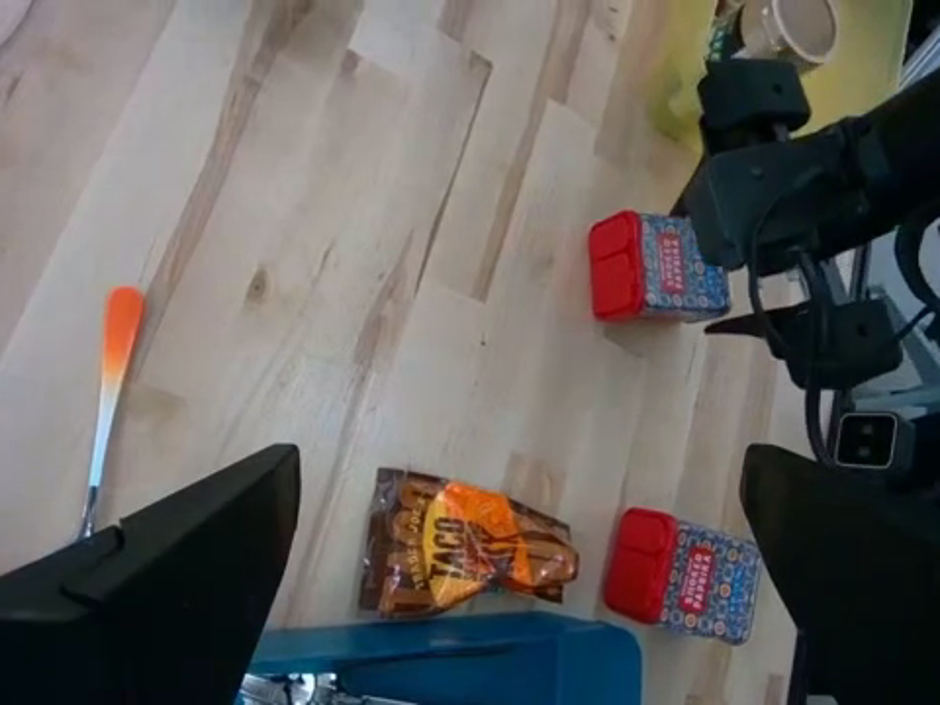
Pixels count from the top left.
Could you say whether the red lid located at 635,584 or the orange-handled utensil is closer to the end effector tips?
The orange-handled utensil
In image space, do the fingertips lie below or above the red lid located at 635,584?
Above
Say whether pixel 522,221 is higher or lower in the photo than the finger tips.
Higher
